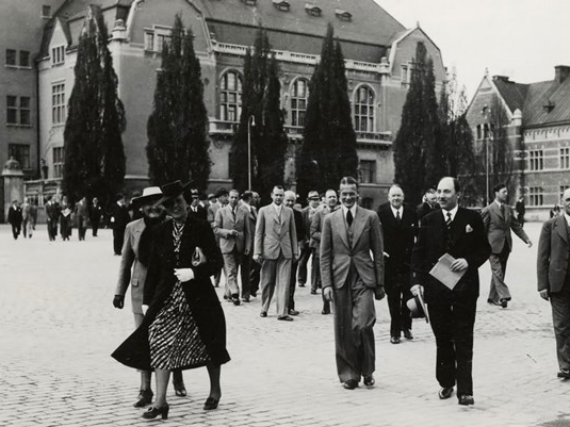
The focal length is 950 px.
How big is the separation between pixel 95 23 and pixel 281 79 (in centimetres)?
1739

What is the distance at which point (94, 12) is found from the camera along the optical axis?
51.6 meters

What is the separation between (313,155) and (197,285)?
5098 centimetres

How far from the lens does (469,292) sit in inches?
313

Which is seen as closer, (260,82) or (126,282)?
(126,282)

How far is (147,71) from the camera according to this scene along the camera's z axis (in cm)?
5897

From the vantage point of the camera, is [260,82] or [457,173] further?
[457,173]

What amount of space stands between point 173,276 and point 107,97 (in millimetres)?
45648

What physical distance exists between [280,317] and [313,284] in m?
4.55

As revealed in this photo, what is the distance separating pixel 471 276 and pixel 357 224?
1438 millimetres

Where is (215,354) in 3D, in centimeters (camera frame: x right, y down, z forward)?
(-55, 112, 757)

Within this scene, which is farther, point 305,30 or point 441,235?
point 305,30

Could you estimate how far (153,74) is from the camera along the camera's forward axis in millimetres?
59181

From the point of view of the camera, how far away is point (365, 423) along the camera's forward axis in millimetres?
7003

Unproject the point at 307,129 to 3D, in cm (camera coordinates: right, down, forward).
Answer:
(137, -515, 5836)

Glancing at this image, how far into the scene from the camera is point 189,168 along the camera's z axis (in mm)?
52172

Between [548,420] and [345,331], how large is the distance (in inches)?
86.6

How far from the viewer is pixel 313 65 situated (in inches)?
2666

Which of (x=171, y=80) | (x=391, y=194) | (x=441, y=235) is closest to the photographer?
(x=441, y=235)

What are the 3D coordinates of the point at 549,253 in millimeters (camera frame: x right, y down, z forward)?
(2607, 400, 9346)

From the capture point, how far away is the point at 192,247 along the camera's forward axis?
7.58 m

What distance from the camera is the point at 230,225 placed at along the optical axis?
16387 mm

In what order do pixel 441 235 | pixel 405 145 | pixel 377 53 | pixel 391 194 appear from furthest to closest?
1. pixel 377 53
2. pixel 405 145
3. pixel 391 194
4. pixel 441 235
